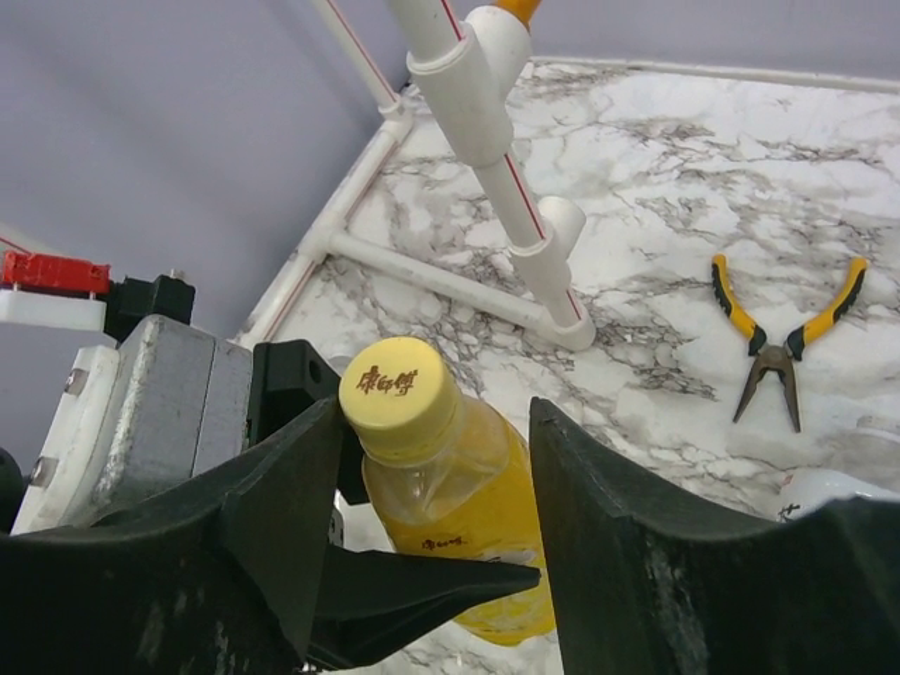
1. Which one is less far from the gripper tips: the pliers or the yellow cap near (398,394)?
the yellow cap
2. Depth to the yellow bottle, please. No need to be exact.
0.16 meters
